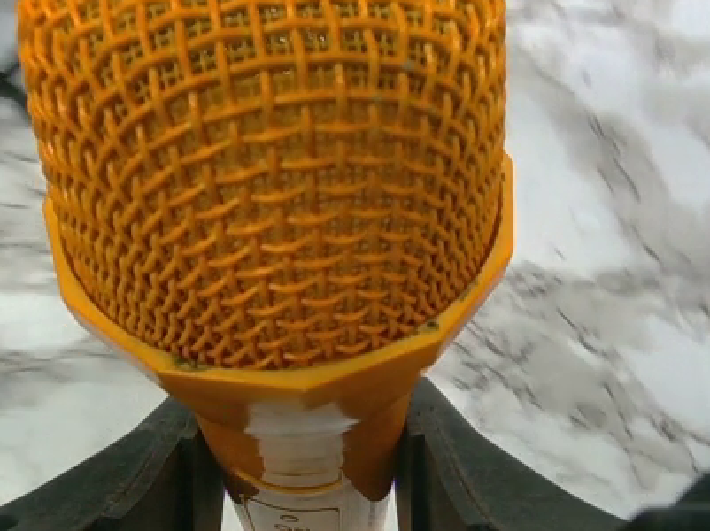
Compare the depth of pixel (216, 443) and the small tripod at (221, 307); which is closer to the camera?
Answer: not visible
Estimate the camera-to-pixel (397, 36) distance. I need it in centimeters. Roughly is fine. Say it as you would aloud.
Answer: six centimetres
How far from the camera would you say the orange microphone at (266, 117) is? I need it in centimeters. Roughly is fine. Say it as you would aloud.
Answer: six centimetres
